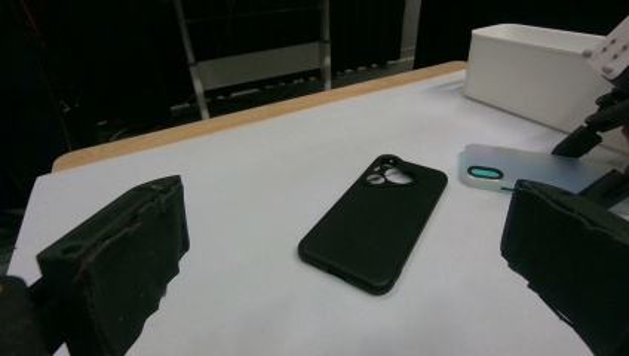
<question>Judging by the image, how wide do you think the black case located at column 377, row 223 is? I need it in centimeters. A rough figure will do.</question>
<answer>7cm</answer>
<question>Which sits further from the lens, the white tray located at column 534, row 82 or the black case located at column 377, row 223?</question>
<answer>The white tray</answer>
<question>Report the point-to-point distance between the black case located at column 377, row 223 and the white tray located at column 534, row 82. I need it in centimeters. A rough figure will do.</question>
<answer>31cm</answer>
